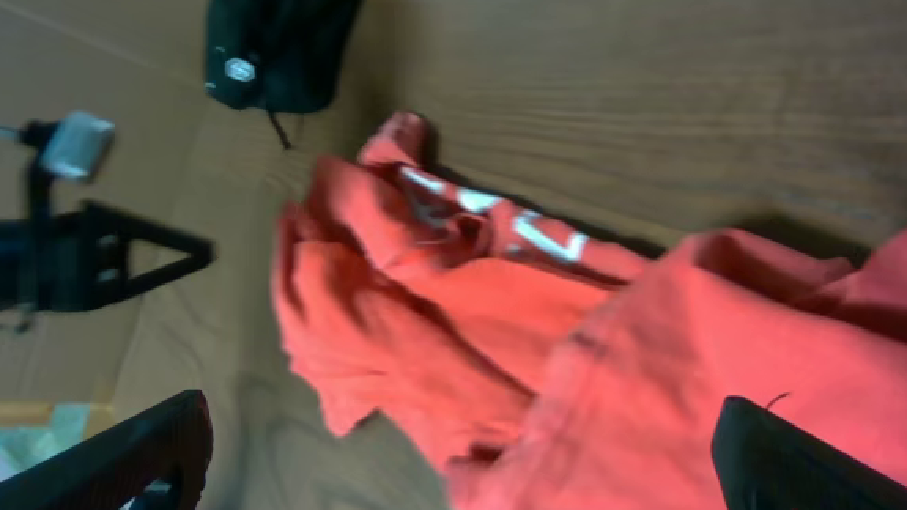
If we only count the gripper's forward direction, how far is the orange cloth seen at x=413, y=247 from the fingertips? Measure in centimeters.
21.0 centimeters.
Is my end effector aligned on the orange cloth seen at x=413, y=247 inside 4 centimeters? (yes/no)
No.
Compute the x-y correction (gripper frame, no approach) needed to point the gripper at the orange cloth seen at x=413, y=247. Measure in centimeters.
Left: 3.2 centimeters / down: 5.8 centimeters.
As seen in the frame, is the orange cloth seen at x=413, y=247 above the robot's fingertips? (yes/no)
Yes.
